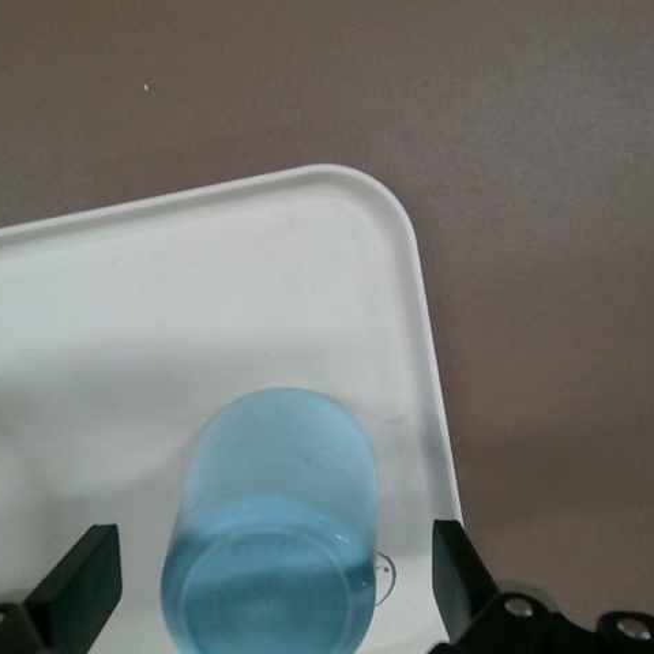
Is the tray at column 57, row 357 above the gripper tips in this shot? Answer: Yes
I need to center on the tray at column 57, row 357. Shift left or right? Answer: Left
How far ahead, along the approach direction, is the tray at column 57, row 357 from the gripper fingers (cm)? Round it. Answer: 5 cm
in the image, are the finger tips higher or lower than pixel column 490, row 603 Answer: Higher
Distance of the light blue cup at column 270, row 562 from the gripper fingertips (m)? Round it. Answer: 0.04 m
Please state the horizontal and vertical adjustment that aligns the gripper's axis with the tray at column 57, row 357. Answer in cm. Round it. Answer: Left: 9 cm; up: 5 cm
